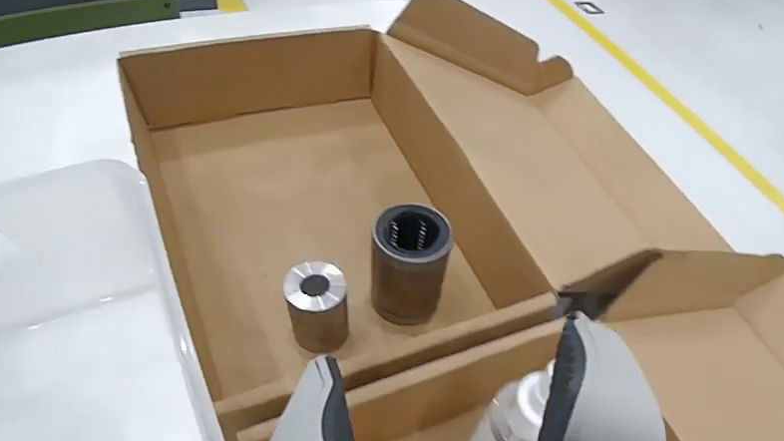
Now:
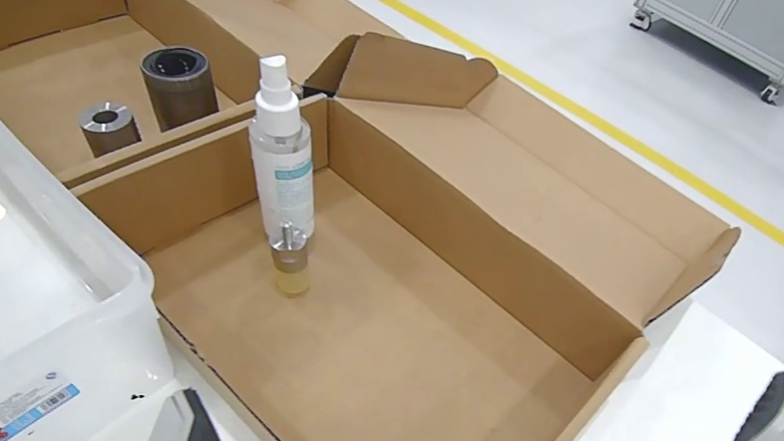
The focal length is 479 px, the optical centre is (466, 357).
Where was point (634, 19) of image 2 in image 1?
out of view
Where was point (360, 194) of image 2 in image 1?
hidden
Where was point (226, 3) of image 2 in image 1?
[484, 120]
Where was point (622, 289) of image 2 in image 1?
out of view
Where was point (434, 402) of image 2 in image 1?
out of view
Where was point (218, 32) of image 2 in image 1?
[471, 176]
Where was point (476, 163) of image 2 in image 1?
out of view
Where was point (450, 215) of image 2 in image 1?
out of view
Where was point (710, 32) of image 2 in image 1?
out of view
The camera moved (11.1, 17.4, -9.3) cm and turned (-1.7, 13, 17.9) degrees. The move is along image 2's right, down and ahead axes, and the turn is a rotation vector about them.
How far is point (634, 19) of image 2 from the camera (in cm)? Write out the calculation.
Same point in image 1: out of view, so can't triangulate
Depth by eye ≈ 274.7 cm
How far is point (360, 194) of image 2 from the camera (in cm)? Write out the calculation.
Same point in image 1: hidden, so can't triangulate
Depth by eye ≈ 43.6 cm
